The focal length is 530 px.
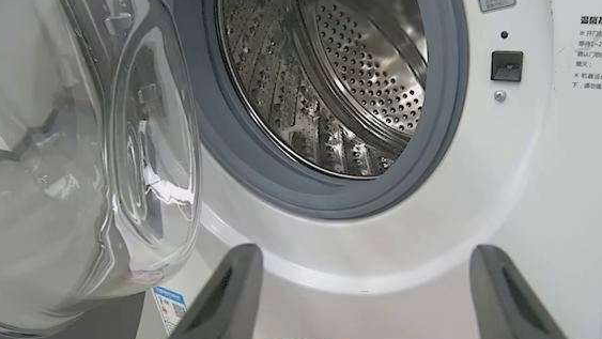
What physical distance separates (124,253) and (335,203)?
0.214 meters

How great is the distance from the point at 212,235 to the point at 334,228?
0.157 meters

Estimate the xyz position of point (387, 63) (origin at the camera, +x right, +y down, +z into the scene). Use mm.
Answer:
(116, -144, 708)

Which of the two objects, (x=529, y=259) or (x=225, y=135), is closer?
(x=529, y=259)

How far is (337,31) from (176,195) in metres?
0.421

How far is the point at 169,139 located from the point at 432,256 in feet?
0.800

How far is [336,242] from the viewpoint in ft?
1.729

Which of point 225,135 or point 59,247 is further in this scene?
point 225,135

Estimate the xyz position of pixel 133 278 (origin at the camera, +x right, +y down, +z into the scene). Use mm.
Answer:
(-110, 72, 355)

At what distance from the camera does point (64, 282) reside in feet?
1.072

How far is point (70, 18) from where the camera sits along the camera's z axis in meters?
0.342

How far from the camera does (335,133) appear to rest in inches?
29.22

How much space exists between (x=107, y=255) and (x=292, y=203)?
0.739 ft

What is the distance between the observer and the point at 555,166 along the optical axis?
0.349 m

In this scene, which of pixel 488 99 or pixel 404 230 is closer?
pixel 488 99

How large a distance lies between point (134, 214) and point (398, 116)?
45.5 cm

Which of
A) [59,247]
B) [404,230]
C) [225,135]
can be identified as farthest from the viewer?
[225,135]

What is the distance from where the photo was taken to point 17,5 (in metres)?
0.309

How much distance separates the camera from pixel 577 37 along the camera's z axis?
0.308m

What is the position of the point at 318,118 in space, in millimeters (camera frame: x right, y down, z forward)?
(23, -72, 732)

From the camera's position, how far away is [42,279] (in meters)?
0.316

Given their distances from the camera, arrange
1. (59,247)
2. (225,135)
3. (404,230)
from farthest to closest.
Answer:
(225,135), (404,230), (59,247)

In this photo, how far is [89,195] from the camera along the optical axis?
1.122ft
